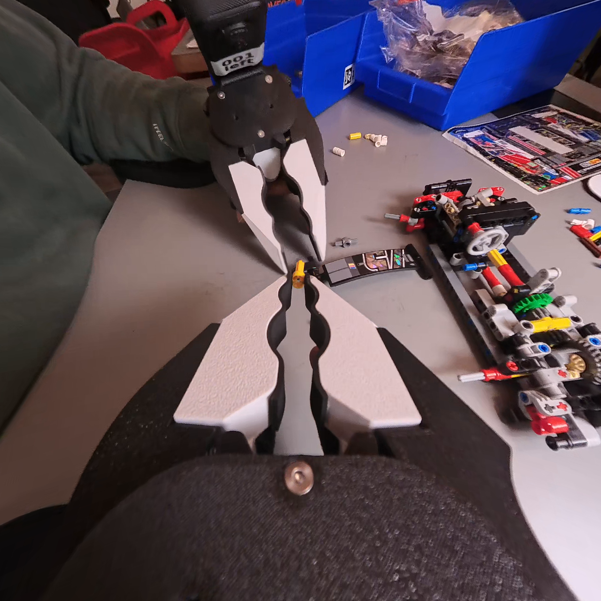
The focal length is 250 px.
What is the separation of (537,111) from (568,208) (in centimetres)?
24.2

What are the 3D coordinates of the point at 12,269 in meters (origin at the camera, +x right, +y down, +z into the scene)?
(-0.228, -0.024, 0.200)

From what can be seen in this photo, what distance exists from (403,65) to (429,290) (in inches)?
14.91

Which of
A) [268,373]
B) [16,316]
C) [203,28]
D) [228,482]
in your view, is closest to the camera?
[228,482]

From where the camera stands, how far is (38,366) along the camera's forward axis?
0.195m

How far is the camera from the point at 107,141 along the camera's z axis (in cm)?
31.7

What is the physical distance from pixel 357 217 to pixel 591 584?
28.7 cm

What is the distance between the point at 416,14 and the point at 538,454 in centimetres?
60.7

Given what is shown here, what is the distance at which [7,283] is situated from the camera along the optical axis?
193 millimetres

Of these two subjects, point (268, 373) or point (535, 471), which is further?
point (535, 471)

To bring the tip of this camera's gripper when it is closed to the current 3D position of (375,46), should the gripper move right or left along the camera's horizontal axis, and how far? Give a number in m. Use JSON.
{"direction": "right", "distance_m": 0.126}

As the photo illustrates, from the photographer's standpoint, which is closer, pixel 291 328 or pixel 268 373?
pixel 268 373

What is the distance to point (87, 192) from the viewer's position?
28.8 centimetres

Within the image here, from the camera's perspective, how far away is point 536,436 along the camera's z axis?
153 millimetres

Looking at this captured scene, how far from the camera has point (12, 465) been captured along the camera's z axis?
0.539 feet

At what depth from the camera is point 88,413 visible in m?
0.180

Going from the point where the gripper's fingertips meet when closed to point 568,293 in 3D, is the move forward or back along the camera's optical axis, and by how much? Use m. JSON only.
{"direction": "forward", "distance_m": 0.054}

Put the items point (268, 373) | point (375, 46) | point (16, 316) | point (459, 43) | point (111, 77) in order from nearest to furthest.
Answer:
point (268, 373), point (16, 316), point (111, 77), point (459, 43), point (375, 46)

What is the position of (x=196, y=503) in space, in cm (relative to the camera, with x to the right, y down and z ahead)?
(-1.9, 3.7, 4.6)

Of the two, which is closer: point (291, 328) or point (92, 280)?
point (291, 328)

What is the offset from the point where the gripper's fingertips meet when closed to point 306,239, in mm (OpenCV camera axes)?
(6, -49, 112)

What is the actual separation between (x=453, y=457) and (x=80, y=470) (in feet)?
0.708

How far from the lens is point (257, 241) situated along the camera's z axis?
0.268 metres

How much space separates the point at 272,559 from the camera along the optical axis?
4.0 cm

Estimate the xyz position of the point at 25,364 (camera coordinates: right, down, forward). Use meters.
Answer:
(-0.203, 0.047, 0.186)

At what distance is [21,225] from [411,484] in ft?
1.055

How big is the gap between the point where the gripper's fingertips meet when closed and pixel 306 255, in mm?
105
